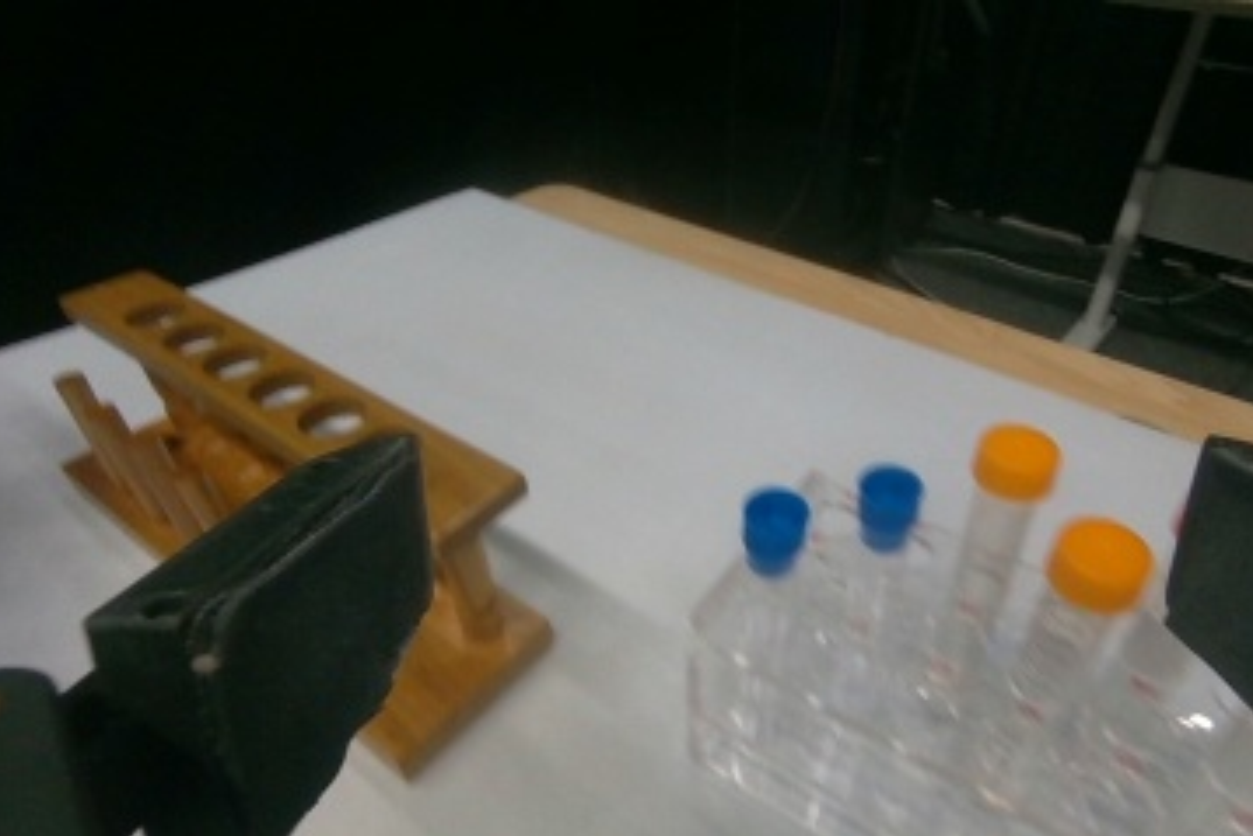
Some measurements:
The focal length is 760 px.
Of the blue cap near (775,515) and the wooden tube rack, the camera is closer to the blue cap.
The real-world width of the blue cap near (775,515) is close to 1.5 cm.
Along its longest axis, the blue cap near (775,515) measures 2.1 cm.
